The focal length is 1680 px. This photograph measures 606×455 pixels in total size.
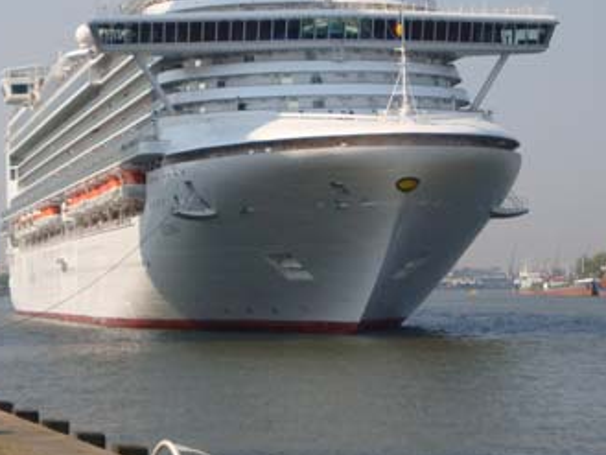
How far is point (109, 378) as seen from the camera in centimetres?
5162

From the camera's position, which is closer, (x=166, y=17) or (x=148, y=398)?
(x=148, y=398)

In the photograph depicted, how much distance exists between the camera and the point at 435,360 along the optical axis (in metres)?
57.4

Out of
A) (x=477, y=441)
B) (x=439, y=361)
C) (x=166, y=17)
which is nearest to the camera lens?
(x=477, y=441)

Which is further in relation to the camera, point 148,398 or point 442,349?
point 442,349

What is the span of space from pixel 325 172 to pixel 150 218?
12.7 m

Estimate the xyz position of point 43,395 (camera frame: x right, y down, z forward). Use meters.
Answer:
(-7.43, 4.80, 47.78)

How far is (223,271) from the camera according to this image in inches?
2642

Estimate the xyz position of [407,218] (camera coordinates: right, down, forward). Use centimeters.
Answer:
(383, -34, 6178)

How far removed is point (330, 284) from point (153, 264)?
972cm

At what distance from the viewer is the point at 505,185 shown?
65.7 m

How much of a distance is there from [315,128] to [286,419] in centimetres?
2466

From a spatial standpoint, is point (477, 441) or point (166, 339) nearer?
point (477, 441)

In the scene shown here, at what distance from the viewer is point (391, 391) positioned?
147 ft

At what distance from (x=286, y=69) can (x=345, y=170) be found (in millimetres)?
7827

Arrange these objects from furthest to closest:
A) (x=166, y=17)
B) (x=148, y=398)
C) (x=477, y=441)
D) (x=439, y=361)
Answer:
(x=166, y=17) → (x=439, y=361) → (x=148, y=398) → (x=477, y=441)

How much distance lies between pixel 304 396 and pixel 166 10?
32679 mm

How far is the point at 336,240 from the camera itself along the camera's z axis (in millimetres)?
62946

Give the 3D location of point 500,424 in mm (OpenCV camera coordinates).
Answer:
(4360, 4368, 37515)

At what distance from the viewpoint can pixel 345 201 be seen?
6115 centimetres

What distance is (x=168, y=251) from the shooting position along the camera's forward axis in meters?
69.2

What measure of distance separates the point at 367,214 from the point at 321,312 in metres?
6.14

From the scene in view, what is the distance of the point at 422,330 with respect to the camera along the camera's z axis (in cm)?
7993
